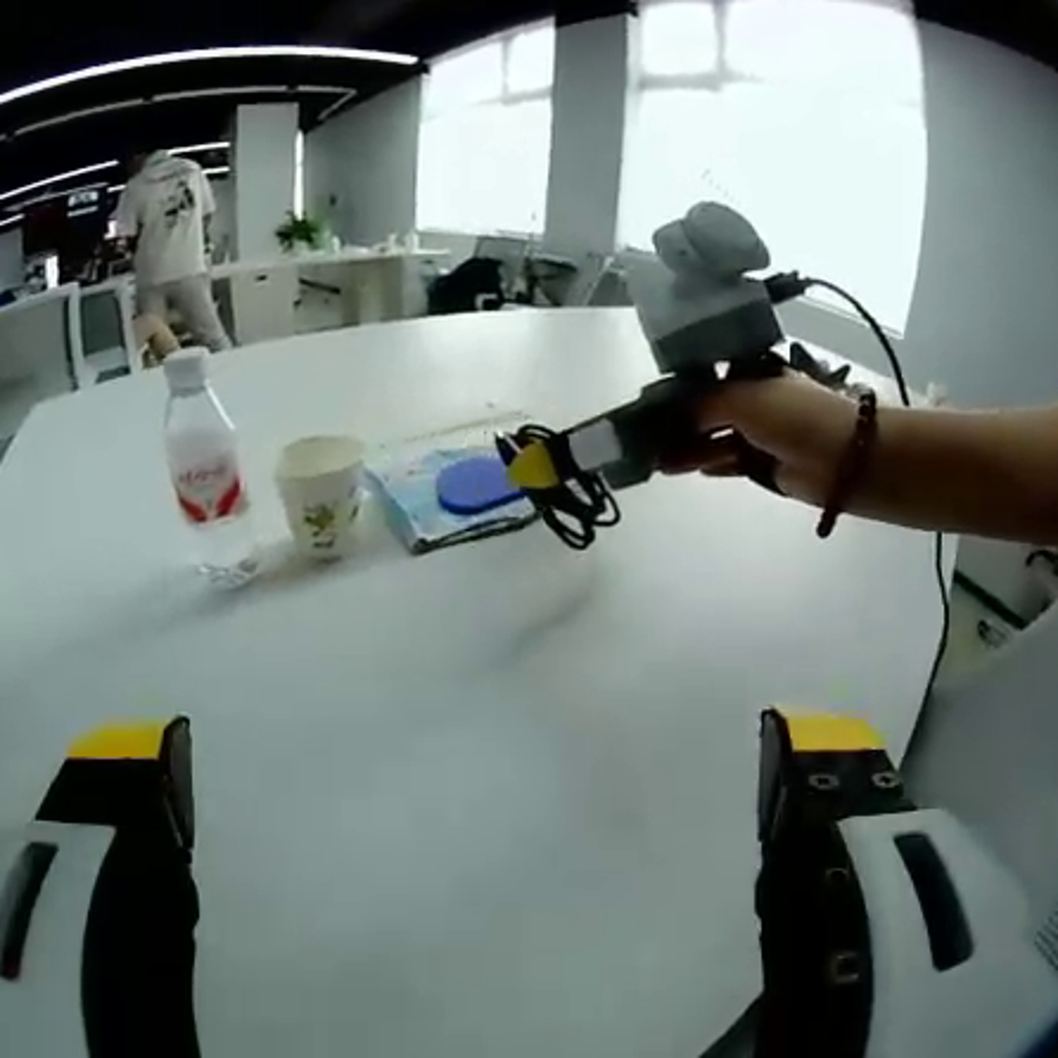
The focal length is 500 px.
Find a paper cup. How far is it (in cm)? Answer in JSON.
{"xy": [323, 489], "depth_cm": 34.5}
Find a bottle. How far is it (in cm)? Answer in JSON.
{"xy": [198, 425], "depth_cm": 28.8}
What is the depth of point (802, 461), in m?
0.18
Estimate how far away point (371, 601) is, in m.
0.35
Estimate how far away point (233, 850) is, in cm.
18.7
